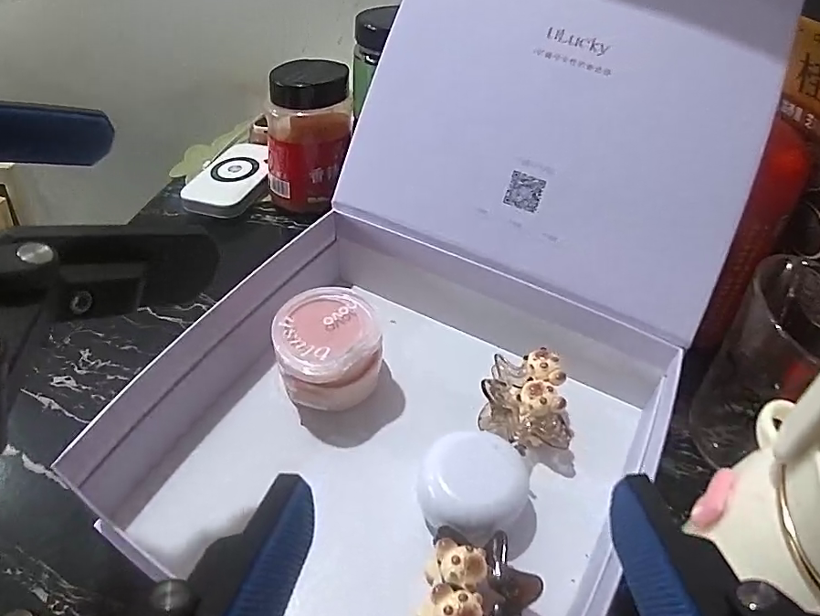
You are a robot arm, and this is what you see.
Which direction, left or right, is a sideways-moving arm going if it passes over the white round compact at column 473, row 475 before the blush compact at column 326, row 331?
left
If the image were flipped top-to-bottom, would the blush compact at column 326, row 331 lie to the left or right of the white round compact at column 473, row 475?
left
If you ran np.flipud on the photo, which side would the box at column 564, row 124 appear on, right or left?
right
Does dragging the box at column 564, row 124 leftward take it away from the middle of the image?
no
